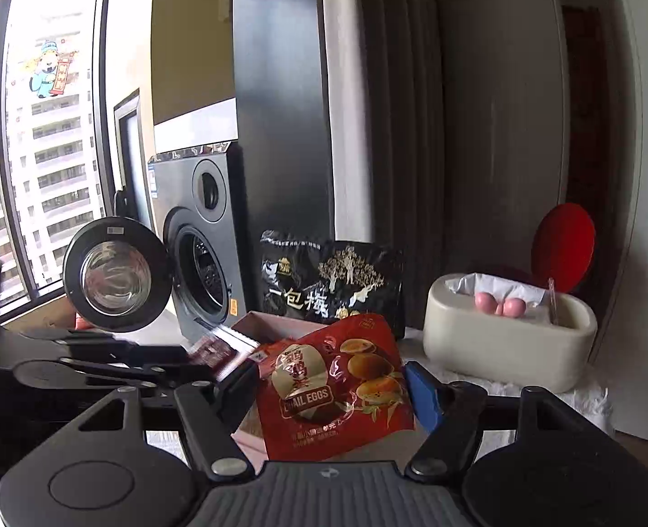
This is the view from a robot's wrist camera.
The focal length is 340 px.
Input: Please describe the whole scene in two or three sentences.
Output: A dark gripper reaches in from the bottom of the view toward a red food packet and a black packet in and around a pink box. To the right is a cream container with pink items in it, and a red disc stands up behind it. In the background, a grey front-loading machine has its door open near a window that looks out on a tall building.
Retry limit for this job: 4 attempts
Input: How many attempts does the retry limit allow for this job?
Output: The retry limit allows 4 attempts.
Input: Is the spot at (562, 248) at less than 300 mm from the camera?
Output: No
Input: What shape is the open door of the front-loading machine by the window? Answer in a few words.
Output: Round, like a ring.
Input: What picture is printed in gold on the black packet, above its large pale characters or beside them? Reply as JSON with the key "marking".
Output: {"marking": "a tree"}
